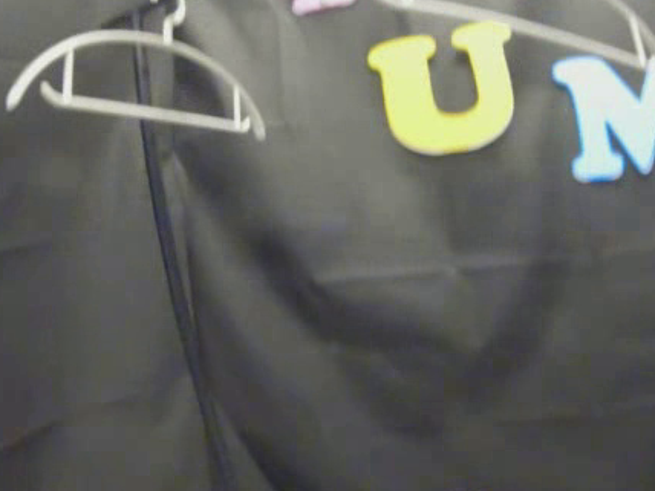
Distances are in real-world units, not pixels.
The segment joining the spot at x=205, y=458 and the spot at x=534, y=251 has a length of 90.3 cm.
The segment joining the spot at x=433, y=80 and the spot at x=545, y=113 has a length of 26.0 cm.
The segment joining the spot at x=169, y=152 and the spot at x=338, y=170 has a length of 41.5 cm.
Looking through the camera, the spot at x=545, y=113 is about 94.6 cm away.
Measured from the camera, the spot at x=205, y=458 is 101.7 cm away.
The distance between the lens and the spot at x=433, y=80 is 102.0 cm.
